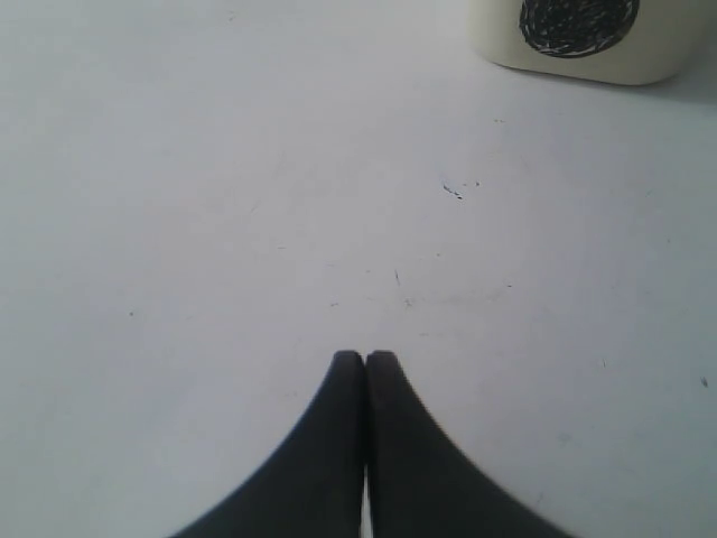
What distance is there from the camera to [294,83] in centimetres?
38.8

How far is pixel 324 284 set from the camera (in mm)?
266

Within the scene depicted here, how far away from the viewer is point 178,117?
359 mm

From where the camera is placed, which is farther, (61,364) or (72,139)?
(72,139)

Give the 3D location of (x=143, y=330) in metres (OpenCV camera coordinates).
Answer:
(-0.095, 0.038, 0.248)

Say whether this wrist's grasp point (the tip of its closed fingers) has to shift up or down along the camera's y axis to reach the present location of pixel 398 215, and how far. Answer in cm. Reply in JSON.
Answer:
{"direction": "up", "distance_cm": 4.7}

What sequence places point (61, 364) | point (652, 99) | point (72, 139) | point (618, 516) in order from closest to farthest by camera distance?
point (618, 516) < point (61, 364) < point (72, 139) < point (652, 99)

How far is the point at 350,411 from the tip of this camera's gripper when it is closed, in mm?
31

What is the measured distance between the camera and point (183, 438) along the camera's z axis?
0.215 meters

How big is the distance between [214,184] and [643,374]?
235 mm

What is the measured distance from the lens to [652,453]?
8.42 inches

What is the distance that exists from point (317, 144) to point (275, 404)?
173 millimetres

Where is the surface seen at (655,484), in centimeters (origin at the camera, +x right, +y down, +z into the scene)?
(11.1, 8.9, 20.6)

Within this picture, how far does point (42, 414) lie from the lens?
0.221 m

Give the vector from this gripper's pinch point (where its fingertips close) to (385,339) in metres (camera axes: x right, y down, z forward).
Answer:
(0.011, 0.010, 0.126)

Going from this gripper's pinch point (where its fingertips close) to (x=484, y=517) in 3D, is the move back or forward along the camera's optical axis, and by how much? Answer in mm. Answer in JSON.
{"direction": "back", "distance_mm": 57}

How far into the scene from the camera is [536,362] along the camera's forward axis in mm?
239

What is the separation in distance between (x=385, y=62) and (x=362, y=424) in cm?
35.9

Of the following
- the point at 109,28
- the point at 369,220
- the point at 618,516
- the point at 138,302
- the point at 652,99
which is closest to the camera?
the point at 618,516

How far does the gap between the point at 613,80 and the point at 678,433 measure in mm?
249

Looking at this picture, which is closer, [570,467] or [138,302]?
[570,467]

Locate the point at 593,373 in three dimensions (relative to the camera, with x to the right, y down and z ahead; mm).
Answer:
(100, 55, 236)

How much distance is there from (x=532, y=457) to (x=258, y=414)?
108mm

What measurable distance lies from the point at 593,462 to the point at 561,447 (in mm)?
12

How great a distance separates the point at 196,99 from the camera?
1.226ft

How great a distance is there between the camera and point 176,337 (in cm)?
24.5

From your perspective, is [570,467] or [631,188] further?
[631,188]
